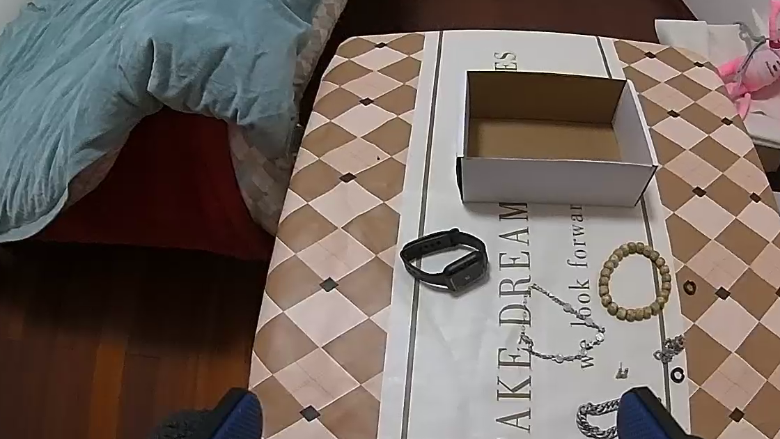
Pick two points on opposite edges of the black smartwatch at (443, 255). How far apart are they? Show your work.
Real size ≈ 5.7 cm
Endpoints: (438, 231), (452, 291)
Size in pixels = √((452 - 438)² + (291 - 231)²) = 62 px
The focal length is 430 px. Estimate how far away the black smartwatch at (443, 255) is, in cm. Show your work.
Distance = focal length × real size / size in pixels = 430 × 5.7 / 62 = 39.5 cm
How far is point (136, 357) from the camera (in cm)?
84.2
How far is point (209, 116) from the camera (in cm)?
45.8
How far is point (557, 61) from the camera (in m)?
0.508
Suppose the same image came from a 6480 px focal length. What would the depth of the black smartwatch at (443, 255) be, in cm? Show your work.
Distance = focal length × real size / size in pixels = 6480 × 5.7 / 62 = 595.7 cm
